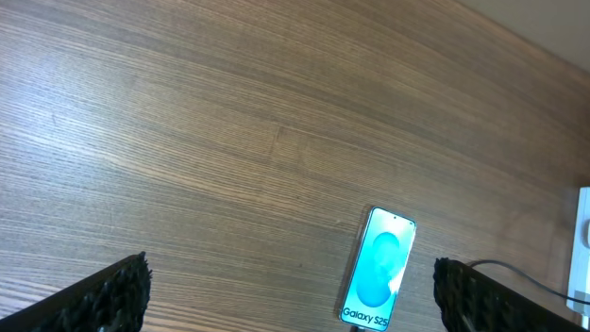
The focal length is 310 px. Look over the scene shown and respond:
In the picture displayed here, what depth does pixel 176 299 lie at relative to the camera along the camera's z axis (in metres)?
0.32

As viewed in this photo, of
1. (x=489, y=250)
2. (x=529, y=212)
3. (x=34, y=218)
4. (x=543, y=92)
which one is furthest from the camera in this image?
(x=543, y=92)

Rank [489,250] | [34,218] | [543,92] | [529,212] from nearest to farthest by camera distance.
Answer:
[34,218], [489,250], [529,212], [543,92]

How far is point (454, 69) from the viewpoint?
1.508ft

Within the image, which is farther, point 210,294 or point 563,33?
point 563,33

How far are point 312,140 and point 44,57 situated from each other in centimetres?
29.4

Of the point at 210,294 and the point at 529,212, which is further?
the point at 529,212

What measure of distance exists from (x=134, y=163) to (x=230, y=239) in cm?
13.0

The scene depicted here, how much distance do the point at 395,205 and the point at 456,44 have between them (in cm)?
27.1

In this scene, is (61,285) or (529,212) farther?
(529,212)

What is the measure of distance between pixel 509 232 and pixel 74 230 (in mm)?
571

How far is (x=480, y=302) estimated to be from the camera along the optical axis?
0.08 m

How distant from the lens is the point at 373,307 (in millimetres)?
377

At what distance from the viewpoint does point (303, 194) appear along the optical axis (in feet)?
1.22

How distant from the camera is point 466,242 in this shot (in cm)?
43.7

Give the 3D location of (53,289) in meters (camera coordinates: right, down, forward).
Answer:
(-0.230, 0.117, 0.291)

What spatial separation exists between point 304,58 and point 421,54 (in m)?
0.18

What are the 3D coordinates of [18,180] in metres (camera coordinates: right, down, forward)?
(-0.263, 0.014, 0.291)

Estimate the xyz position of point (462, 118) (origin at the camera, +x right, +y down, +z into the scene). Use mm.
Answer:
(251, -72, 455)

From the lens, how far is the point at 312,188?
37.6 cm

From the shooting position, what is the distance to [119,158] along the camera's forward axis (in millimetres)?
317

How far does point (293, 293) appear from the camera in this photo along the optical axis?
0.36 metres

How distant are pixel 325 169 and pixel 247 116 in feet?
0.38
